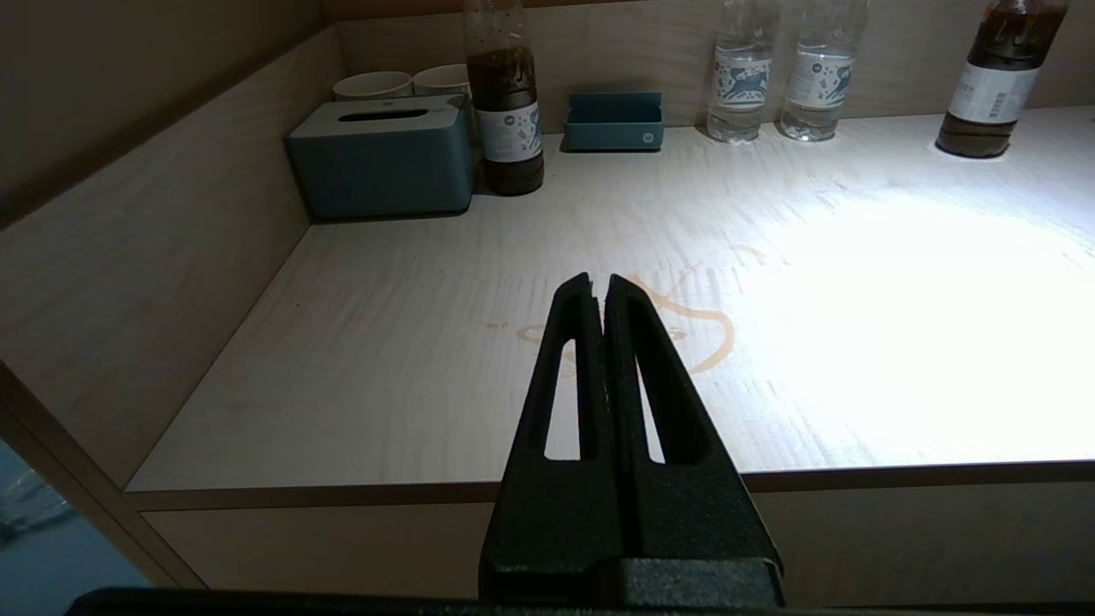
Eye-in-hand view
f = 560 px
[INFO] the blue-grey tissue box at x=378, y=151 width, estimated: 16.7 cm
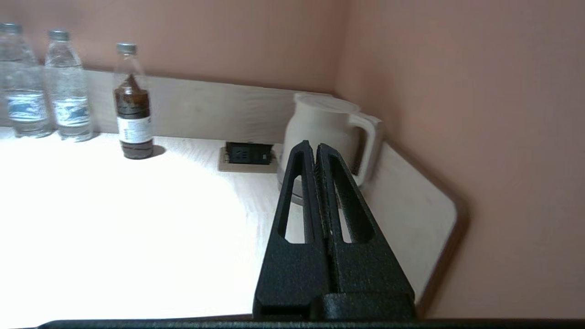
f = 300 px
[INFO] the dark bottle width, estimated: 6.3 cm
